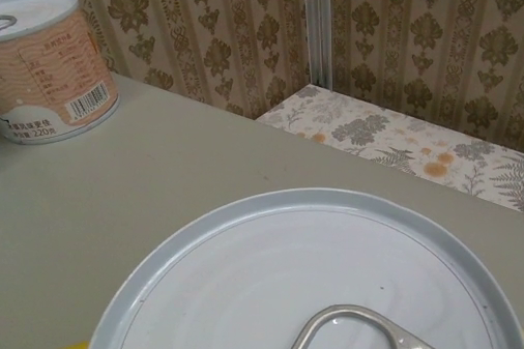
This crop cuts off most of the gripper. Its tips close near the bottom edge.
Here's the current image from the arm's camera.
[request] Could you work out how far sideways the hand has to go to line up with the pink-labelled can at pixel (x=39, y=76), in centimetres? Roughly is fine. Number only. Positive means right.
[reply] -14
[request] Could you estimate how far the pink-labelled can at pixel (x=39, y=76) is from the camera, in centimetres? Roughly is fine. Number only.
[reply] 21
